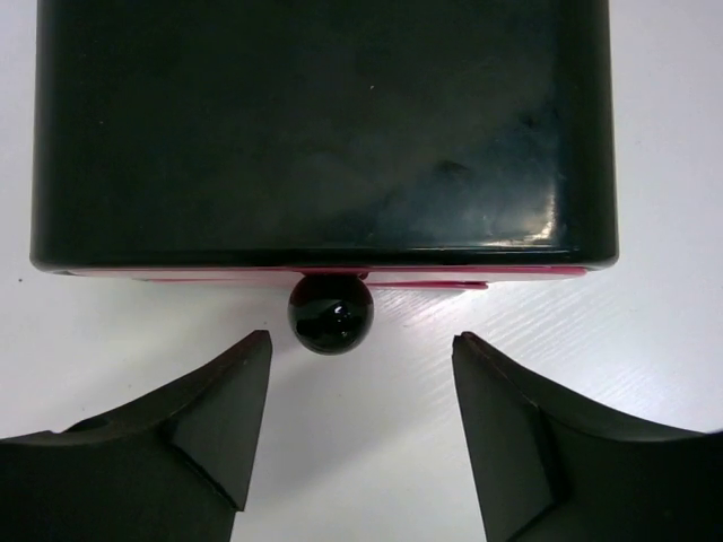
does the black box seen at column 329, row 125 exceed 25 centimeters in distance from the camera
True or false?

False

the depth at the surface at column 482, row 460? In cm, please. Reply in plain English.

Approximately 11.5 centimeters.

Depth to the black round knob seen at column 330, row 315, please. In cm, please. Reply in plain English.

Close to 14.9 centimeters.

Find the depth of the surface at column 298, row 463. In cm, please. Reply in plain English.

Somewhere near 30.2 centimeters.

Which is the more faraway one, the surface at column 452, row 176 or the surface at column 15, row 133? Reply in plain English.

The surface at column 15, row 133, I'd say.

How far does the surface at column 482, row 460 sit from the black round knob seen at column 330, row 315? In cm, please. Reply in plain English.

About 6.5 centimeters.

